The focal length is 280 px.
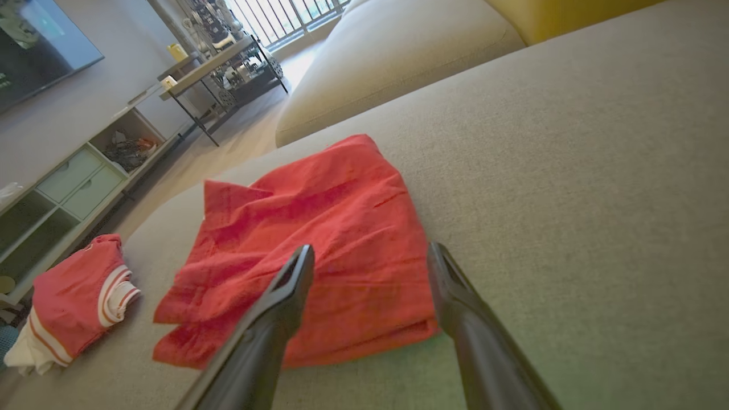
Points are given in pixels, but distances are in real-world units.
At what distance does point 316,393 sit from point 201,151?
2.339 metres

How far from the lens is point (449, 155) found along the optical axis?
23.6 cm

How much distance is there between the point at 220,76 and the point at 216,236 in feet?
9.030

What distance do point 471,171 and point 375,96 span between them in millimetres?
413

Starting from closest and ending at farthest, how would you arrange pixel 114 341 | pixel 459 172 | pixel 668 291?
pixel 668 291 < pixel 459 172 < pixel 114 341

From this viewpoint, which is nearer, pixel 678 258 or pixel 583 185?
pixel 678 258

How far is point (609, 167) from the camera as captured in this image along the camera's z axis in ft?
0.550

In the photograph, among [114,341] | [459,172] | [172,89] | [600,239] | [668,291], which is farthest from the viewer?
[172,89]

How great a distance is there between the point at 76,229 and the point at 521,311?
7.524 feet

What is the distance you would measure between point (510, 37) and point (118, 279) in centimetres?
66.6

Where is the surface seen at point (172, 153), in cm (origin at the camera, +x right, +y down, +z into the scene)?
(-169.8, -45.2, 247.5)

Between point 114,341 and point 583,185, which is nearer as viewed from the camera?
point 583,185

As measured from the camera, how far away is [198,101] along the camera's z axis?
8.135 ft

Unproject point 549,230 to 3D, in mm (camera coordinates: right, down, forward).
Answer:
(104, 15, 158)

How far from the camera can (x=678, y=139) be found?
160 mm

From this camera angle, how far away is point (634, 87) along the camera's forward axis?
0.203 metres

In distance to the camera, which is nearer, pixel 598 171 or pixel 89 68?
pixel 598 171

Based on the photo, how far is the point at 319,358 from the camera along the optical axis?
0.154 m

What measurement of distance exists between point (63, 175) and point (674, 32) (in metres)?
2.431

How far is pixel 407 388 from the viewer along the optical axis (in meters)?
0.138

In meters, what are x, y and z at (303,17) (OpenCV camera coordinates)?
(-0.664, -2.046, 3.045)

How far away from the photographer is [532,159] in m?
0.196

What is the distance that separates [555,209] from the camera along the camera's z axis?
16.4 centimetres
